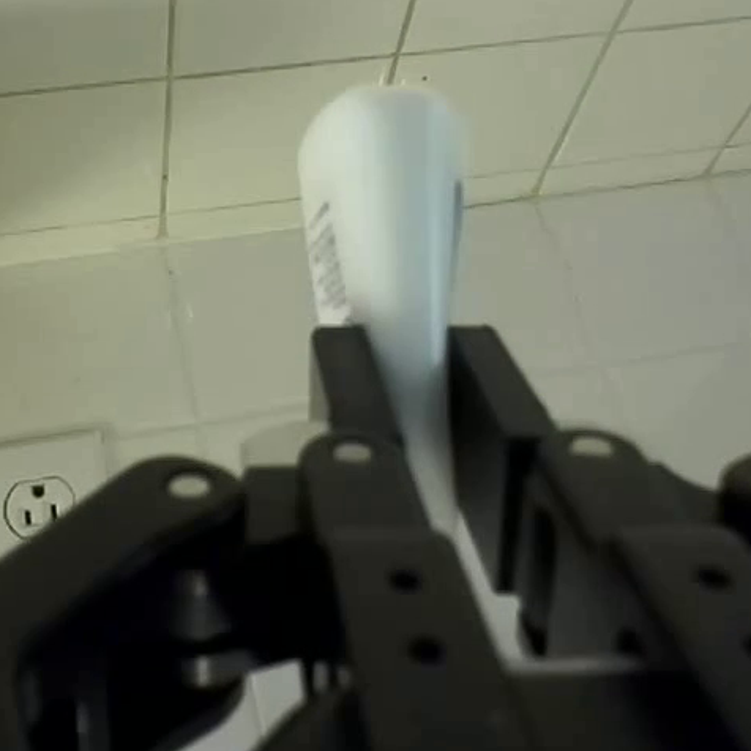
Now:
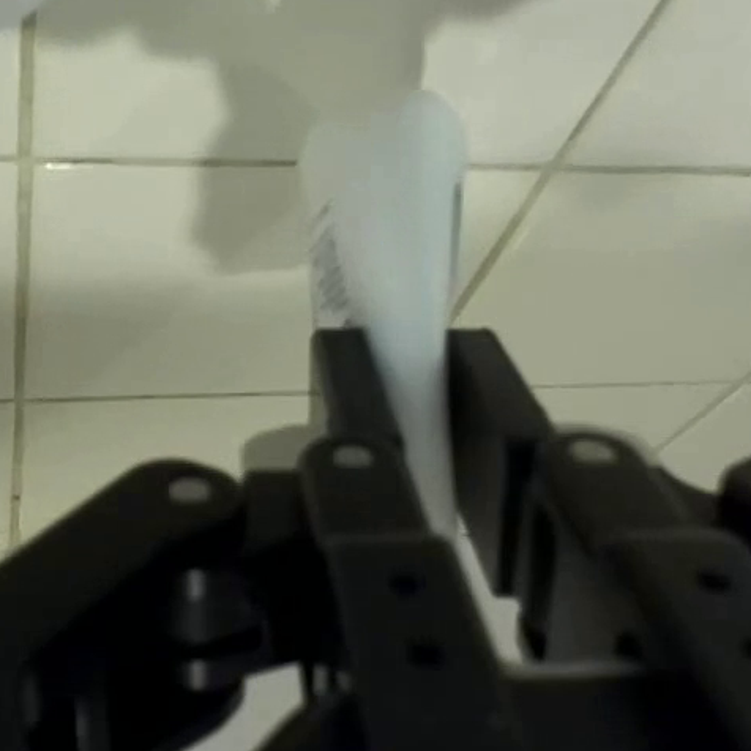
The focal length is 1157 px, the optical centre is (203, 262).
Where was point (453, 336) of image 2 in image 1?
on the gripper
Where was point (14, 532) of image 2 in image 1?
[164, 218]
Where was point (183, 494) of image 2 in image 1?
on the gripper
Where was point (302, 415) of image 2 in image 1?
[341, 85]
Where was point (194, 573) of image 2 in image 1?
on the gripper
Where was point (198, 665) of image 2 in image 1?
on the gripper
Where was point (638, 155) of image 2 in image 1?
out of view
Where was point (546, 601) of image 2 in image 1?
on the gripper
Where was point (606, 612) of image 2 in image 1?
on the gripper
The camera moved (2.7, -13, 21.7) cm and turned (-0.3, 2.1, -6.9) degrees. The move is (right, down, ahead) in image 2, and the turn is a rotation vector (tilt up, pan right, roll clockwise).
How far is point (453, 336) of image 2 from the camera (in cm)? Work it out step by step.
Same point in image 1: it moves with the camera, so can't triangulate
Depth by eye ≈ 16.4 cm
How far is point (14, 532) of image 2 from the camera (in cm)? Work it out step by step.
Same point in image 1: (164, 218)
Lens distortion: small
Corrected for the turn = (164, 218) rotated by (0.3, -2.1, 6.9) degrees = (128, 205)
Parallax in y = 205 − 532 = -327 px
Pixels from centre = 205 − 262 = -57 px
Depth = (focal length × move down − pixels from centre × move ahead) ÷ parallax = (1157 × (-13) − (-57) × 21.7) ÷ (-327) = (-15041 − (-1236.9)) ÷ (-327) = -13804.1 ÷ (-327) = 42.2 cm
